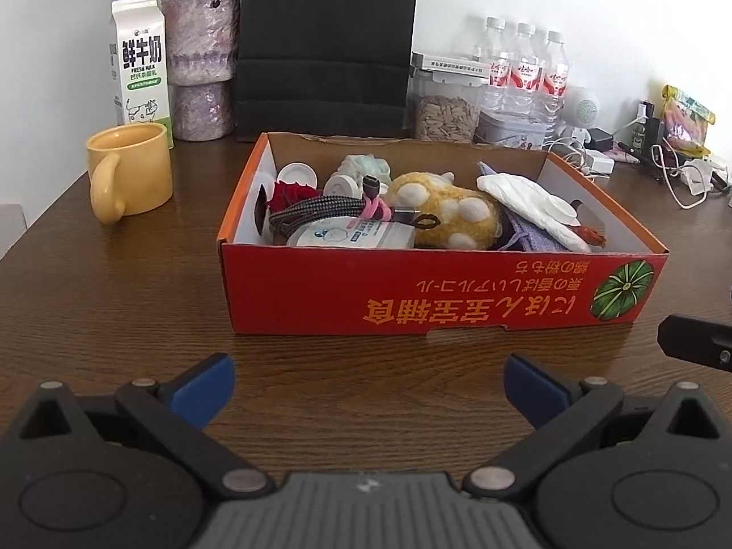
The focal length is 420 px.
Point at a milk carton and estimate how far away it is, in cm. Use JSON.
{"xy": [140, 61], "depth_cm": 47.7}
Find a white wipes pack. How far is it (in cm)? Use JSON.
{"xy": [349, 233], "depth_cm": 30.5}
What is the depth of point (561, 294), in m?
0.277
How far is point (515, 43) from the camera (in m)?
0.660
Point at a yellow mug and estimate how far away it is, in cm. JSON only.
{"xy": [131, 180], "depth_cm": 37.4}
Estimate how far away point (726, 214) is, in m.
0.597
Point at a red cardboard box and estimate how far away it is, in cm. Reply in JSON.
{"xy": [429, 293], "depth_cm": 26.2}
